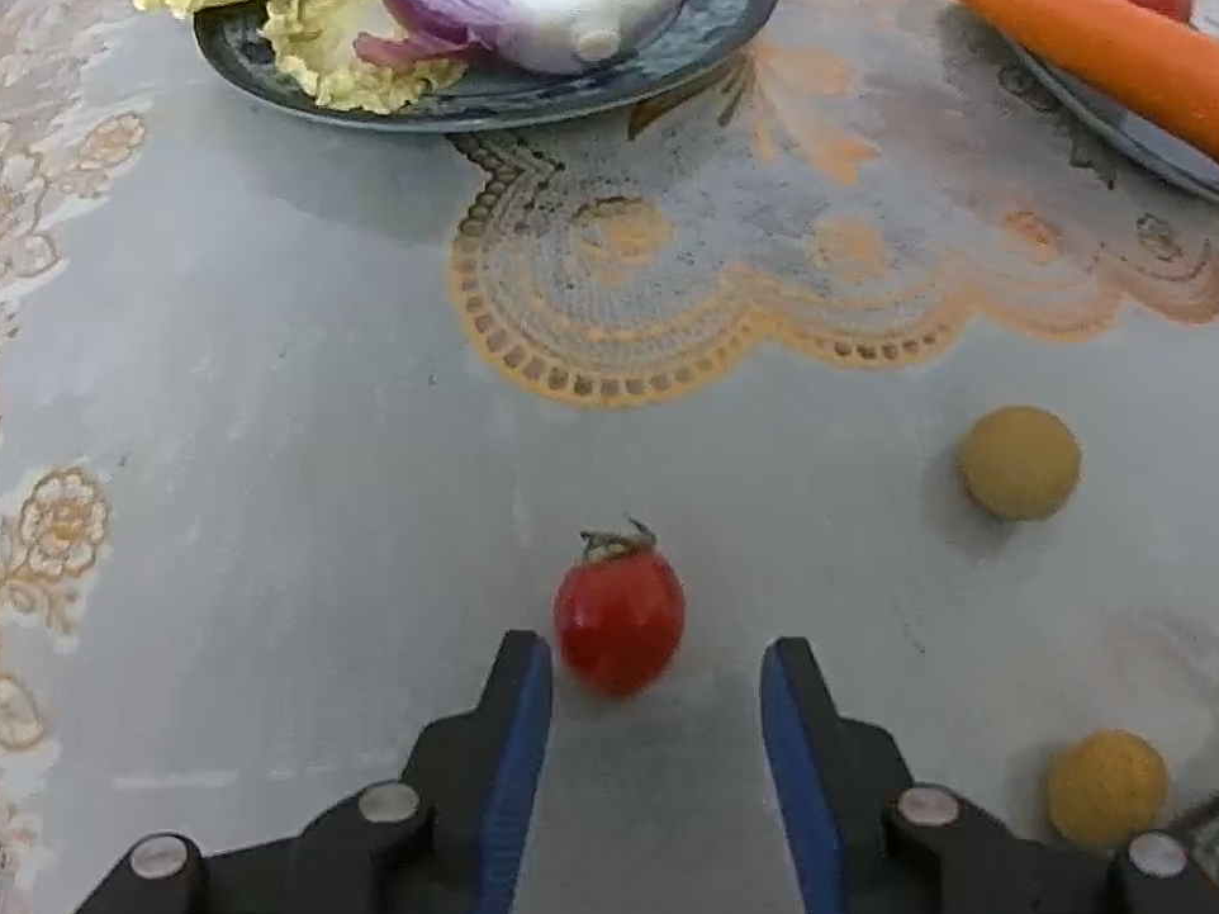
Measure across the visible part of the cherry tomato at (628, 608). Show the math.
Actual size ≈ 2.2 cm
Edge pixels: (556, 625), (683, 596)
Size in the image = √((683 - 556)² + (625 - 596)²) = 130 px
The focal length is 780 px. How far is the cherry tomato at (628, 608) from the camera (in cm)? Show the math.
Distance from the camera = focal length × actual size / size in the image = 780 × 2.2 / 130 = 13.2 cm
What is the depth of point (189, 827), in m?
0.115
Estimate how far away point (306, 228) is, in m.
0.167
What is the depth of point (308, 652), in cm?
13.2
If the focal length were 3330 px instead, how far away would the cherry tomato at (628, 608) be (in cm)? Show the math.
Distance from the camera = focal length × actual size / size in the image = 3330 × 2.2 / 130 = 56.4 cm
